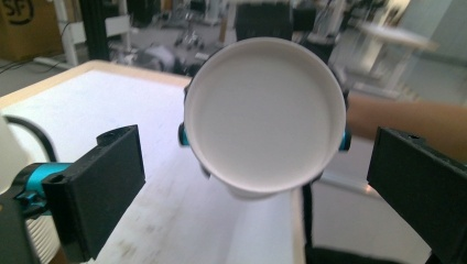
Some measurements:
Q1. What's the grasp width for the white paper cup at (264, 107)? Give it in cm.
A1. 6.0 cm.

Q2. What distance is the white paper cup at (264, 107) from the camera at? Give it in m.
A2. 0.094 m.

